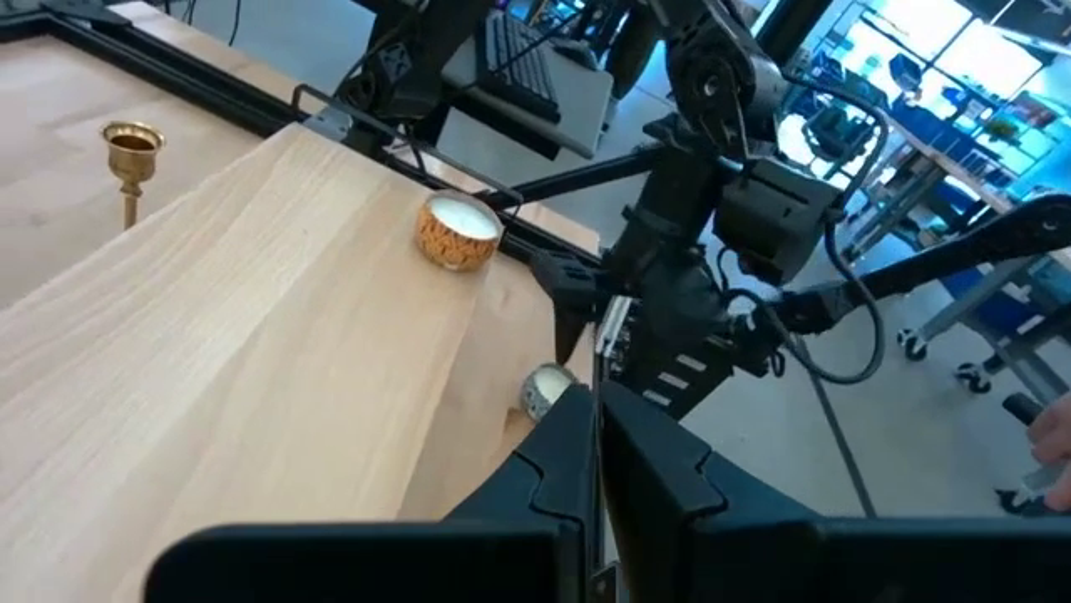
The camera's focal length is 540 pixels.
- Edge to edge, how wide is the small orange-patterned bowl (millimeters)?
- The true width of the small orange-patterned bowl is 61 mm.
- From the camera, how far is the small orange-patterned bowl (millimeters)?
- The estimated depth of the small orange-patterned bowl from the camera is 393 mm.
